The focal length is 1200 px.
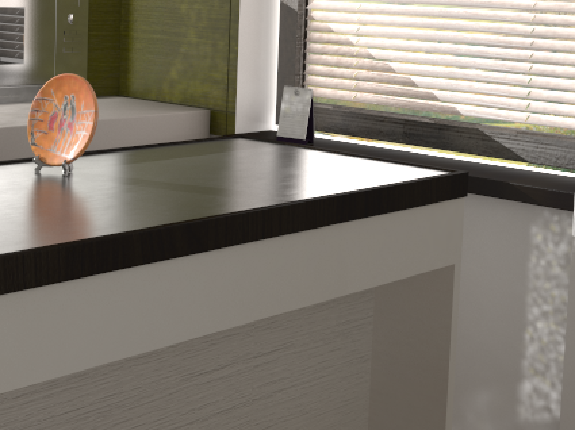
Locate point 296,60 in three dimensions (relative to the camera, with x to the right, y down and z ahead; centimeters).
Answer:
(3, -50, 382)

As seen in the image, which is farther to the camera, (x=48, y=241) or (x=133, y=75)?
(x=133, y=75)

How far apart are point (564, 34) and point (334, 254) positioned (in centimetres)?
133

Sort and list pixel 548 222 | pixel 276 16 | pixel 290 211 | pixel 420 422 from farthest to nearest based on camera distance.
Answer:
pixel 276 16 → pixel 548 222 → pixel 420 422 → pixel 290 211

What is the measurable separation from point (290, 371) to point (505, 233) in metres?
0.95

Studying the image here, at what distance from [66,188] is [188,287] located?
374mm

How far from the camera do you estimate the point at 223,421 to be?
2382 mm

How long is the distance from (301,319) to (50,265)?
89cm

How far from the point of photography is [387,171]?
2.52m

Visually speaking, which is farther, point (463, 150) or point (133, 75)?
point (133, 75)

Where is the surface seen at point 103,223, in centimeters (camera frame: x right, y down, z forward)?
(-29, 1, 190)

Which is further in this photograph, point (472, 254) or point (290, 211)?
point (472, 254)

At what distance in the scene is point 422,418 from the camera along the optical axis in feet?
8.72

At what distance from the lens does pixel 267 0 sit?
3830 mm

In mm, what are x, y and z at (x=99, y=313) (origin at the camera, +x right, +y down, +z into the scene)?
(-280, 144, 1809)

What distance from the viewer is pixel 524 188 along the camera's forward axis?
10.2 ft

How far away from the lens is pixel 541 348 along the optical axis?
10.5 feet

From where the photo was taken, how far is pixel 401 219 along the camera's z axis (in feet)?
7.78

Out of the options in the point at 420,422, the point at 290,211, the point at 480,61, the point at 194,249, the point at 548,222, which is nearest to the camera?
the point at 194,249

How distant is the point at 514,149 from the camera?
334 cm

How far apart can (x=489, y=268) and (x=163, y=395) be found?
1295 mm

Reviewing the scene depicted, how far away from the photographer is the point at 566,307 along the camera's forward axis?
3125 mm

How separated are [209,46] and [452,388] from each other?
64.8 inches
